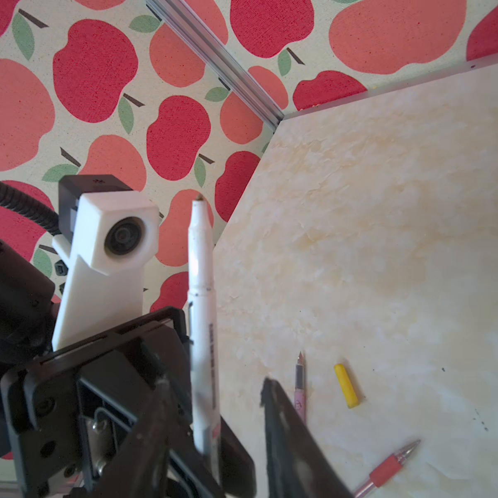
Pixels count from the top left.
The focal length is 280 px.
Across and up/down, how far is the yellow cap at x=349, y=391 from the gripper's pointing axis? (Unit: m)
right 0.142 metres and down 0.179 metres

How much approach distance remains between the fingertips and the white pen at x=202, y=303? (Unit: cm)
1.0 centimetres

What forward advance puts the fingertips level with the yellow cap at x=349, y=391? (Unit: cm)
12.9 centimetres

